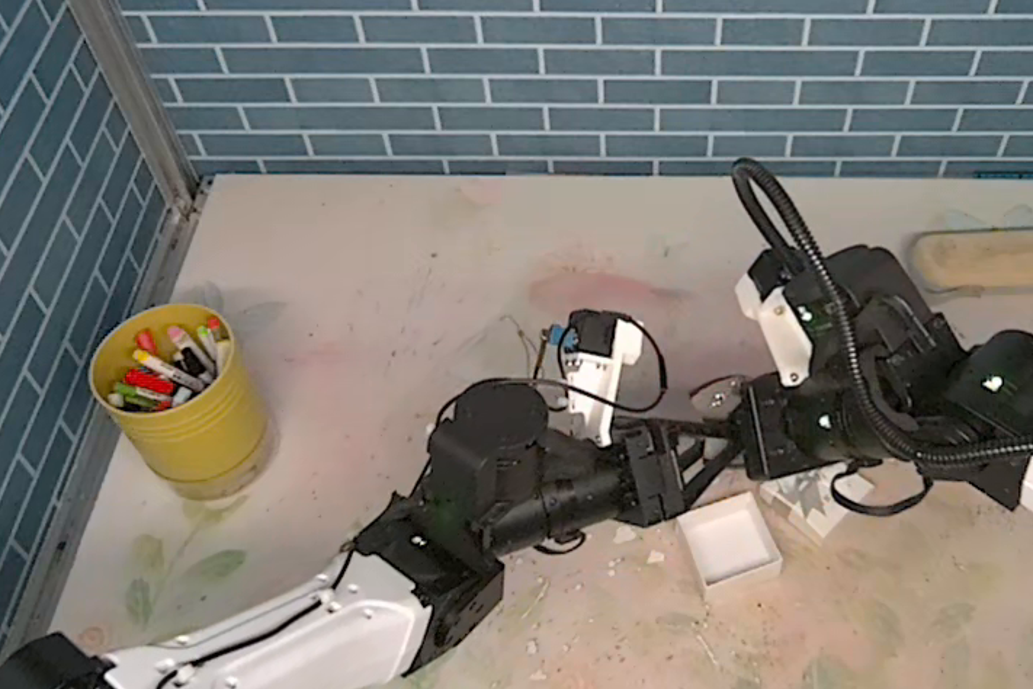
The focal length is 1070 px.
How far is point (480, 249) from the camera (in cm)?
117.5
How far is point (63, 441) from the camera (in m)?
1.037
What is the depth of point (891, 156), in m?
1.260
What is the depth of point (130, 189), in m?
1.178
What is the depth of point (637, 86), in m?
1.166
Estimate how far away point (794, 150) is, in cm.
124.5
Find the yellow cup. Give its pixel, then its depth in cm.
(214, 442), 89.5 cm
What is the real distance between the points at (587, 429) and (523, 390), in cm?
8.9
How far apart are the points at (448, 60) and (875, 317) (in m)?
0.705
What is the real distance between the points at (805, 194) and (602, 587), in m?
0.525
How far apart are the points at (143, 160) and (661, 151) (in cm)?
58.6
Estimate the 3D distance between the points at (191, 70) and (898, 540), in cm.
87.5
